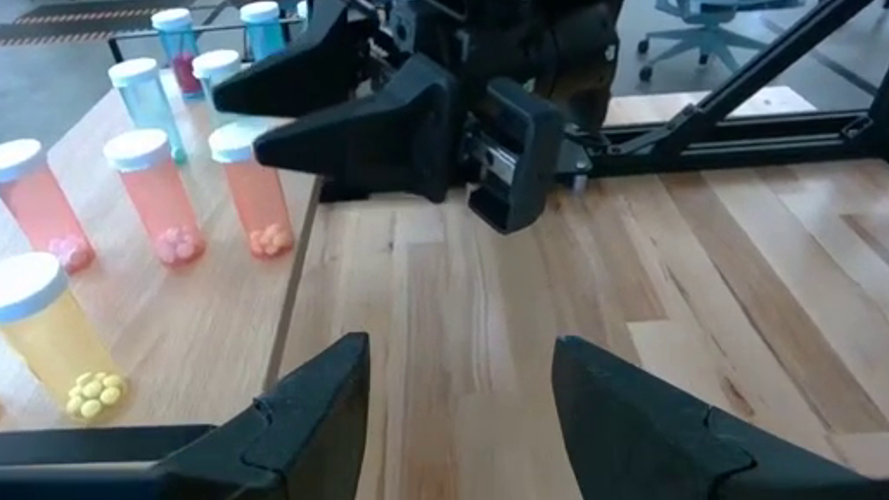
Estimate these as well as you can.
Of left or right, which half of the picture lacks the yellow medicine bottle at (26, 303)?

right

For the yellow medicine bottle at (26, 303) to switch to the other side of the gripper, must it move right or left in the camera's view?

right

